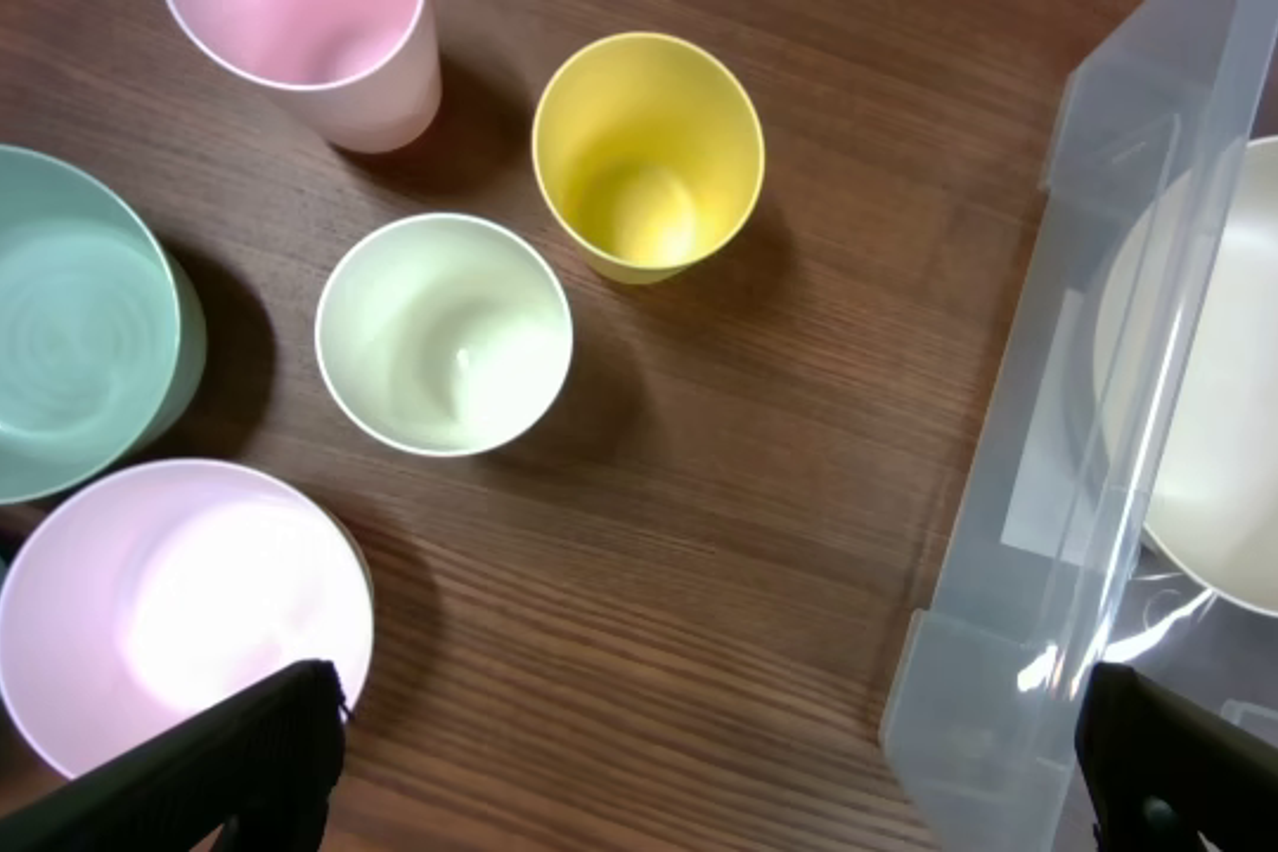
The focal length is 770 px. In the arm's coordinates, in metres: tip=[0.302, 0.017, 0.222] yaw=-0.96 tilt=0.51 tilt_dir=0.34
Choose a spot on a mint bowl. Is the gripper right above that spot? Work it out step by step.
Mint bowl: at (55, 320)
Where the gripper would land: (631, 522)
Error right in the picture: about -0.226 m
Error up in the picture: about 0.079 m
Picture right, in the arm's axes = (cos(yaw), sin(yaw)) = (cos(-0.96), sin(-0.96)) = (0.574, -0.819)
Picture up, in the arm's axes = (-sin(yaw), cos(yaw)) = (0.819, 0.574)
Move = error right * picture right + error up * picture up = -0.226 * (0.574, -0.819) + 0.079 * (0.819, 0.574) = (-0.065, 0.230) m
Goal = tip + move = (0.302, 0.017) + (-0.065, 0.230) = (0.237, 0.247) m
Distance to move = sqrt((-0.065)^2 + 0.230^2) = 0.239 m
Lined up (within 0.02 m)? 0.239 >= 0.02, so no
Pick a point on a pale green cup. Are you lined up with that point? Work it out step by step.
Pale green cup: at (443, 332)
Where the gripper would land: (631, 522)
Error right in the picture: about -0.078 m
Error up in the picture: about 0.078 m
Picture right, in the arm's axes = (cos(yaw), sin(yaw)) = (cos(-0.96), sin(-0.96)) = (0.574, -0.819)
Picture up, in the arm's axes = (-sin(yaw), cos(yaw)) = (0.819, 0.574)
Move = error right * picture right + error up * picture up = -0.078 * (0.574, -0.819) + 0.078 * (0.819, 0.574) = (0.019, 0.109) m
Goal = tip + move = (0.302, 0.017) + (0.019, 0.109) = (0.321, 0.126) m
Distance to move = sqrt(0.019^2 + 0.109^2) = 0.111 m
Lined up (within 0.02 m)? 0.111 >= 0.02, so no
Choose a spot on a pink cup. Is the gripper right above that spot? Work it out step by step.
Pink cup: at (313, 48)
Where the gripper would land: (631, 522)
Error right in the picture: about -0.133 m
Error up in the picture: about 0.193 m
Picture right, in the arm's axes = (cos(yaw), sin(yaw)) = (cos(-0.96), sin(-0.96)) = (0.574, -0.819)
Picture up, in the arm's axes = (-sin(yaw), cos(yaw)) = (0.819, 0.574)
Move = error right * picture right + error up * picture up = -0.133 * (0.574, -0.819) + 0.193 * (0.819, 0.574) = (0.082, 0.220) m
Goal = tip + move = (0.302, 0.017) + (0.082, 0.220) = (0.384, 0.237) m
Distance to move = sqrt(0.082^2 + 0.220^2) = 0.235 m
Lined up (within 0.02 m)? 0.235 >= 0.02, so no
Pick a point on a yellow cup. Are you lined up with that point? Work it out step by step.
Yellow cup: at (647, 155)
Where the gripper would land: (631, 522)
Error right in the picture: about 0.003 m
Error up in the picture: about 0.156 m
Picture right, in the arm's axes = (cos(yaw), sin(yaw)) = (cos(-0.96), sin(-0.96)) = (0.574, -0.819)
Picture up, in the arm's axes = (-sin(yaw), cos(yaw)) = (0.819, 0.574)
Move = error right * picture right + error up * picture up = 0.003 * (0.574, -0.819) + 0.156 * (0.819, 0.574) = (0.129, 0.087) m
Goal = tip + move = (0.302, 0.017) + (0.129, 0.087) = (0.431, 0.104) m
Distance to move = sqrt(0.129^2 + 0.087^2) = 0.156 m
Lined up (within 0.02 m)? 0.156 >= 0.02, so no
